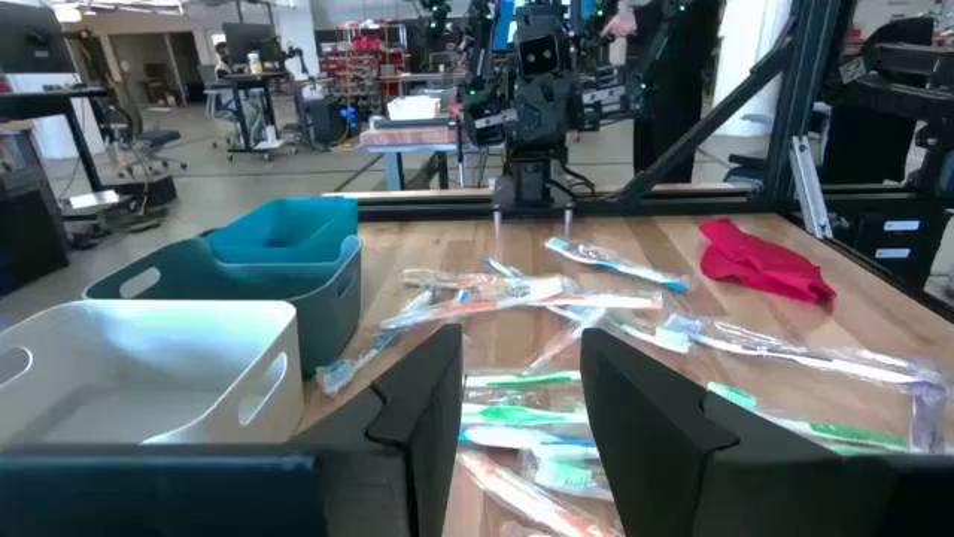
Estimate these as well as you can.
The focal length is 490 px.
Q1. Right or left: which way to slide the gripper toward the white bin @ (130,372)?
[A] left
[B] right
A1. [A]

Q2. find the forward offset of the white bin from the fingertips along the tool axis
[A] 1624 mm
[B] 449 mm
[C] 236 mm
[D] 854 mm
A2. [C]

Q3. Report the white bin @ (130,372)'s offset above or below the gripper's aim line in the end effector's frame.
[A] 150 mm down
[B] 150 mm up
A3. [A]

